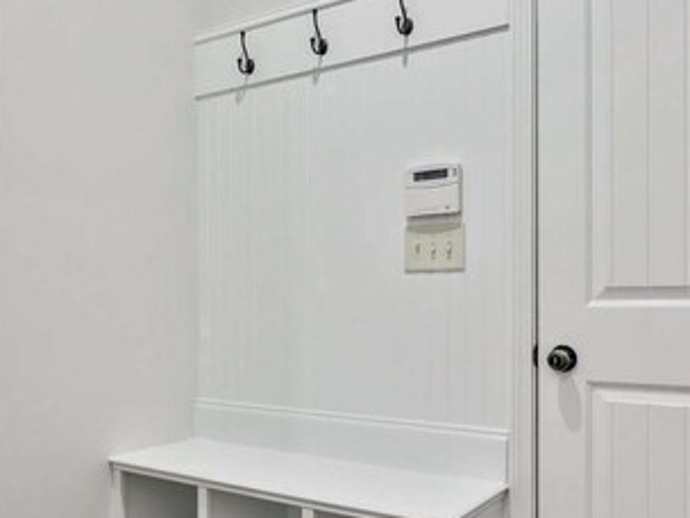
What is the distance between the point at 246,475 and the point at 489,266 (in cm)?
87

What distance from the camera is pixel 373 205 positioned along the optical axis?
6.75ft

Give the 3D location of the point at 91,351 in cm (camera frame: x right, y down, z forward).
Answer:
(-76, 28, 202)

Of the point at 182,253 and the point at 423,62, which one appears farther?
the point at 182,253

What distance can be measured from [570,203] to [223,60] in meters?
1.27

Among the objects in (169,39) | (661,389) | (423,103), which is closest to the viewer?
(661,389)

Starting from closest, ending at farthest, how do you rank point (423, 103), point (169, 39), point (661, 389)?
point (661, 389), point (423, 103), point (169, 39)

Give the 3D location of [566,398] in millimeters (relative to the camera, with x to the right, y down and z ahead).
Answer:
(548, 352, 1746)

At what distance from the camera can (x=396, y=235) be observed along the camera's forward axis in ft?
6.62

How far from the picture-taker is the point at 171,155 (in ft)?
7.67

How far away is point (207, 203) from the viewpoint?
7.88 ft

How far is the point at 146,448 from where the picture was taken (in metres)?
2.16

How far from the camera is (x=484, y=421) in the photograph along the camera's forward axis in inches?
72.7

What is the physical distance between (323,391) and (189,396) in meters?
0.54

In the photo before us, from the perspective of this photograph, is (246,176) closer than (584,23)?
No

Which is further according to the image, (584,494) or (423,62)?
(423,62)

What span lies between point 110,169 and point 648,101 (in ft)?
4.89

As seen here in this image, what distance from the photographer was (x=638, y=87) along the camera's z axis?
1.71 m

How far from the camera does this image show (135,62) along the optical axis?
2.22 m

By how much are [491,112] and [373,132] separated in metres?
0.35

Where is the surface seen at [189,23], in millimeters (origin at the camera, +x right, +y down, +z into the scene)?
(-548, -814, 2447)

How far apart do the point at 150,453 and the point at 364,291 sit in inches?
33.4

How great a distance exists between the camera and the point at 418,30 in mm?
2006
